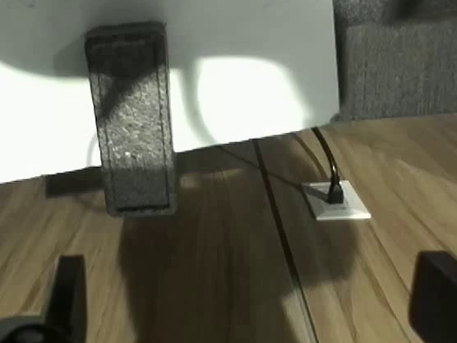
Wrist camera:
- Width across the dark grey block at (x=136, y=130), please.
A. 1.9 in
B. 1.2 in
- A. 1.9 in
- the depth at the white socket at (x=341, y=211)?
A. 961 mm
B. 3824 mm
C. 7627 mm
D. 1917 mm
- A. 961 mm
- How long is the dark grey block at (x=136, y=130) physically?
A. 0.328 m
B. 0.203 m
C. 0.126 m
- C. 0.126 m
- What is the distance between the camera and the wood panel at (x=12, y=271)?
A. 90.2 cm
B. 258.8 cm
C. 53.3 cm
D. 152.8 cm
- A. 90.2 cm
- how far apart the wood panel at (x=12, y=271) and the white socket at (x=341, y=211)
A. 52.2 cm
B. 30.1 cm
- A. 52.2 cm
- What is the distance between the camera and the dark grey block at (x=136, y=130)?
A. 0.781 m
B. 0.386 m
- B. 0.386 m
